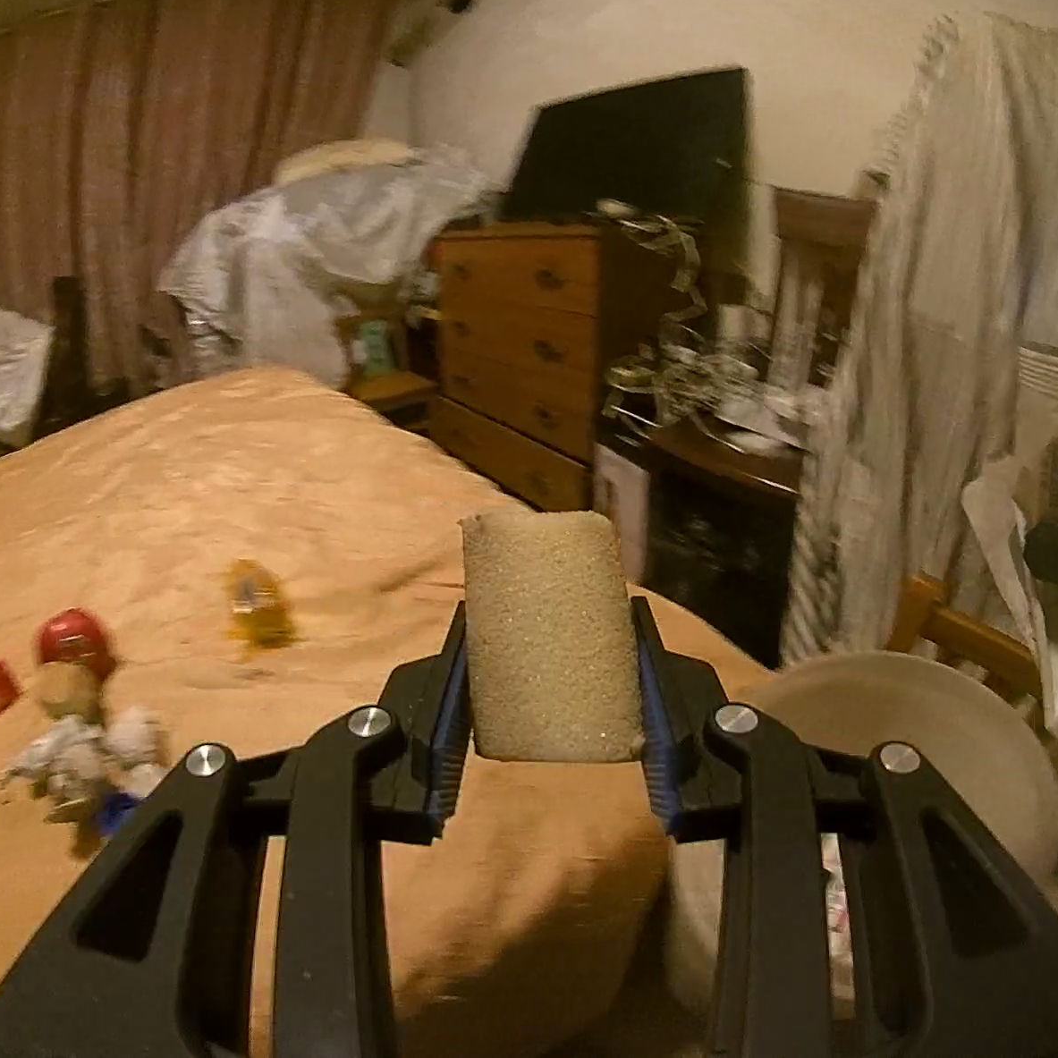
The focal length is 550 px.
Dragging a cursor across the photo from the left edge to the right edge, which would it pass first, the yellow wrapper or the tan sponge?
the yellow wrapper

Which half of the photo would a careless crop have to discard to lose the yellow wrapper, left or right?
left

